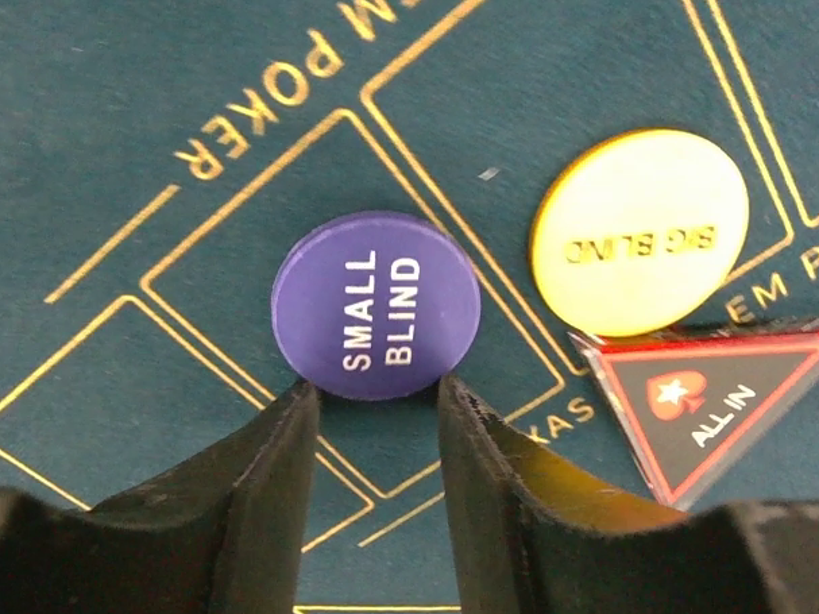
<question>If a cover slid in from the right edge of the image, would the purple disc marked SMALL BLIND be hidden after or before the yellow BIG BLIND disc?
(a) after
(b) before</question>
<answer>a</answer>
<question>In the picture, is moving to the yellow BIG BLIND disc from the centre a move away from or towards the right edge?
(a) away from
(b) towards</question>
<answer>b</answer>
